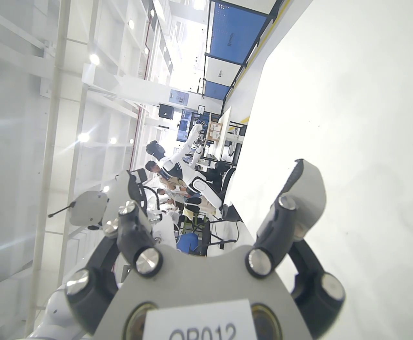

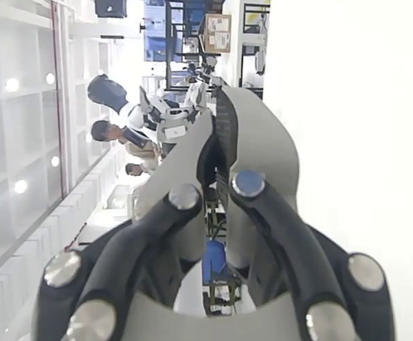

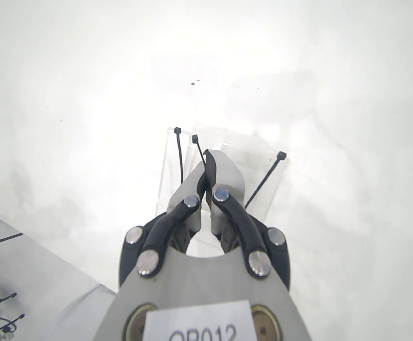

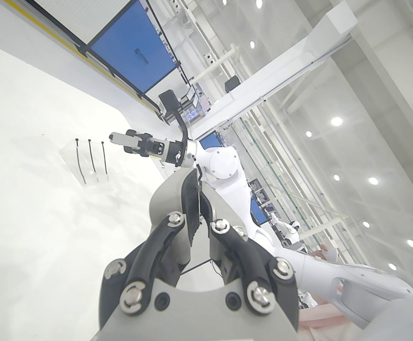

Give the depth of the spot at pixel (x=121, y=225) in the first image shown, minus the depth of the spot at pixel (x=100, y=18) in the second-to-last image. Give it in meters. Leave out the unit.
-0.07
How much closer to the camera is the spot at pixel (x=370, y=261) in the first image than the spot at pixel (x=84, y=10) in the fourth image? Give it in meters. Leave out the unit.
1.17
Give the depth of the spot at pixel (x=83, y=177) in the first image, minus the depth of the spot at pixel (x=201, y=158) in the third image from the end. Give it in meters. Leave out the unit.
3.56
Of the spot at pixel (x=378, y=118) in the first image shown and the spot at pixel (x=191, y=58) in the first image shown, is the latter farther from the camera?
Yes.
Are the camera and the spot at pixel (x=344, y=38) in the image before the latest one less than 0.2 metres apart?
Yes.
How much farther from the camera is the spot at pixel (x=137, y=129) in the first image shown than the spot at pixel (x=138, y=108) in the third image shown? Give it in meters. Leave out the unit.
4.77
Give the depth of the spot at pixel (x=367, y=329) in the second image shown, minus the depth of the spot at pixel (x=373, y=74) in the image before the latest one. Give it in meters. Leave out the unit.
-0.03
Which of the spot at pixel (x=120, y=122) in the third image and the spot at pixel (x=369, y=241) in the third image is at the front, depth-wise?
spot at pixel (x=369, y=241) in the third image
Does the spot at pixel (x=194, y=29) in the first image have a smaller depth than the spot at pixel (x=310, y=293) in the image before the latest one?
No.
